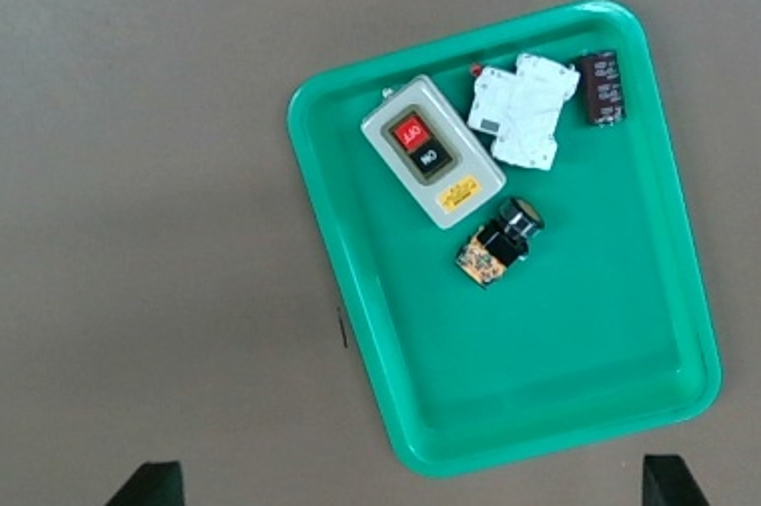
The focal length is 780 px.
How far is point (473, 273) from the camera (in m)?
0.582
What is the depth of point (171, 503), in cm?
14.6
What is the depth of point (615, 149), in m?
0.587
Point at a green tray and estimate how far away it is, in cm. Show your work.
Location: (587, 347)
Edge pixels: (454, 36), (561, 448)
Size in the image = √((561 - 454)² + (448 - 36)²) = 426 px
Real size ≈ 33.1 cm
Depth = focal length · real size / size in the image = 780 · 33.1 / 426 = 60.6 cm
